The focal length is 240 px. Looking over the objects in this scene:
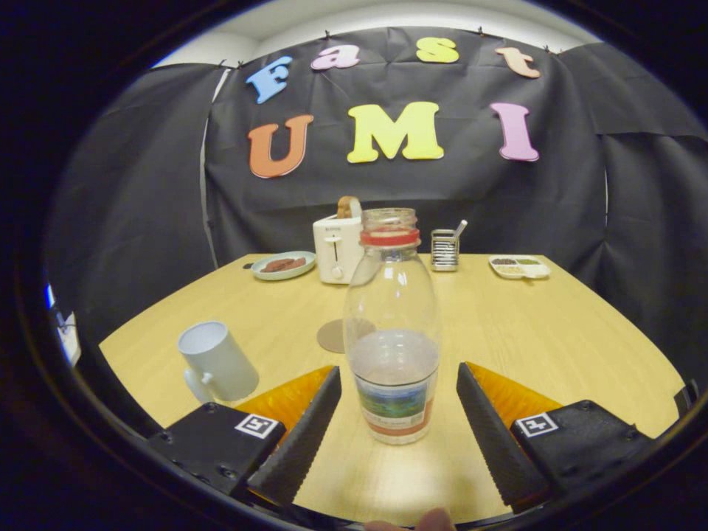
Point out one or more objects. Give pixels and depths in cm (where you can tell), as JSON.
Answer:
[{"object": "handle", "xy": [198, 385]}, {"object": "metal holder", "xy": [445, 249], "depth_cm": 56.3}, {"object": "light wooden table", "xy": [546, 332], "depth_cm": 27.6}, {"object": "white toaster", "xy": [338, 251], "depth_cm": 52.9}, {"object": "round brown coaster", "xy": [335, 335], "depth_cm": 36.4}, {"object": "printed label", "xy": [395, 404], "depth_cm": 14.0}]

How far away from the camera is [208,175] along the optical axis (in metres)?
1.04

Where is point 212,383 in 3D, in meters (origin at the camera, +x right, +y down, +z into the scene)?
(-0.192, 0.165, 0.234)

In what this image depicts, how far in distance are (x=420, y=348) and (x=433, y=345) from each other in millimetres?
10

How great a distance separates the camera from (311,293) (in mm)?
542

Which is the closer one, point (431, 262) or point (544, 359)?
point (544, 359)

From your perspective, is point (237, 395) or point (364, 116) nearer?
point (237, 395)

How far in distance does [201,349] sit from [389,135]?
2.921ft

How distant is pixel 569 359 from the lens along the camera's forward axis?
0.20 meters

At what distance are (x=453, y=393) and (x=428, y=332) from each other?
6.38 inches

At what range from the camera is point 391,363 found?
0.431ft

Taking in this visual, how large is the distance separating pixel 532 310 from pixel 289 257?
716 mm

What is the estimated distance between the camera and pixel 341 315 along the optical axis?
0.42 m

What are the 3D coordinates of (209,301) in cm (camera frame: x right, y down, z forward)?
(-40.2, 10.4, 57.3)

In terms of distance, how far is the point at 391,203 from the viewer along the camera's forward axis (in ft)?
2.63

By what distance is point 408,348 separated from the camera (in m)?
0.13

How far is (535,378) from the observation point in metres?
0.20

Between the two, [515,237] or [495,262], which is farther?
[515,237]
